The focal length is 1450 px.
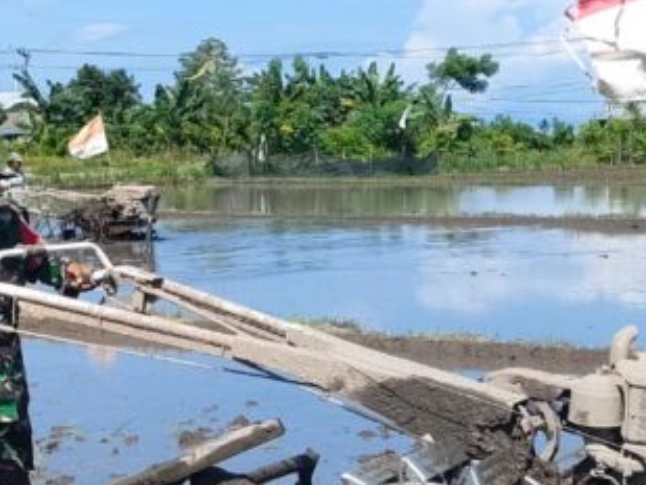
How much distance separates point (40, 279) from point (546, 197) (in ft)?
105

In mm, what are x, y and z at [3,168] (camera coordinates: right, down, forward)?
(-1246, -287, 5955)

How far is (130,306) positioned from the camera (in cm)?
582

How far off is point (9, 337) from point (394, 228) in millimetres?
22160

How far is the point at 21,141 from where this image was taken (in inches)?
2241

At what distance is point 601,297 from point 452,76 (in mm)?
47348

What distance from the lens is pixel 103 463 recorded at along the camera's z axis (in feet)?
28.0

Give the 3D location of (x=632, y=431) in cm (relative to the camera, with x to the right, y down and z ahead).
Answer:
(95, 58, 438)

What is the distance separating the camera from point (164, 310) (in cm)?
1502

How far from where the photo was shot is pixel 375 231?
90.3 ft

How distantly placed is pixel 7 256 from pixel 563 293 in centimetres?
1198

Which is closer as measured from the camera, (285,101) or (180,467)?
(180,467)

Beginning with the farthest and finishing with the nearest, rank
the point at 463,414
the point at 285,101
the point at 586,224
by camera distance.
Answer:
the point at 285,101 → the point at 586,224 → the point at 463,414

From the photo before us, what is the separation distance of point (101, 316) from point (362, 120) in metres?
48.9

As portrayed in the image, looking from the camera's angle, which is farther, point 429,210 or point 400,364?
point 429,210

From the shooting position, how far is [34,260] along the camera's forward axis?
238 inches

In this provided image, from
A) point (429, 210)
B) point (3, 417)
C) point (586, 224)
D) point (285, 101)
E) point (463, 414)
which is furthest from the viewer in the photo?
point (285, 101)

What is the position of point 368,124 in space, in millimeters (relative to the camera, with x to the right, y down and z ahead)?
(1729, -4296, 53352)

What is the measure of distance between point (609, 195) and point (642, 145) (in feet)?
55.2

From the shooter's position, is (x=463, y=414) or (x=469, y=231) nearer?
(x=463, y=414)

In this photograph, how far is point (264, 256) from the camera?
23.0 meters

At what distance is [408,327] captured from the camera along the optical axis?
14.1 metres

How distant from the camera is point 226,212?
34.4m
